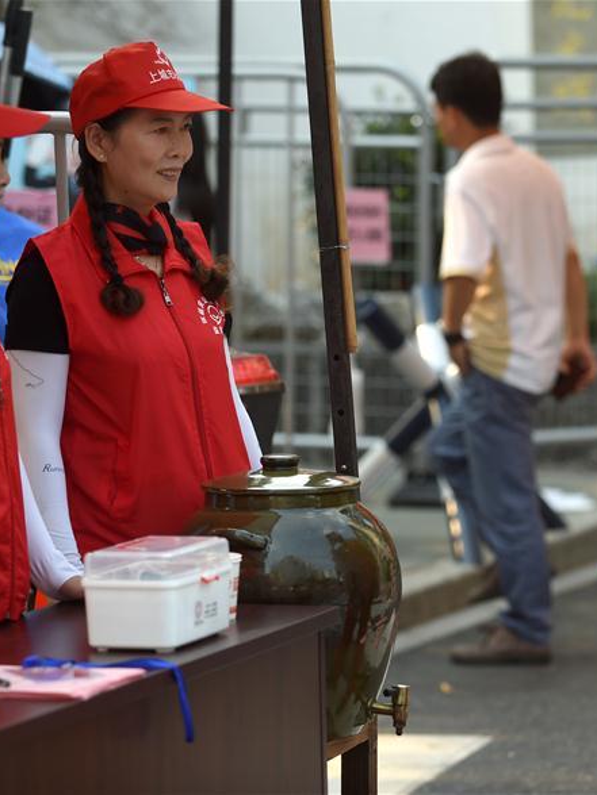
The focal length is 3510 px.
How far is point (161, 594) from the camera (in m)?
5.811
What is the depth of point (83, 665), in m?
5.606
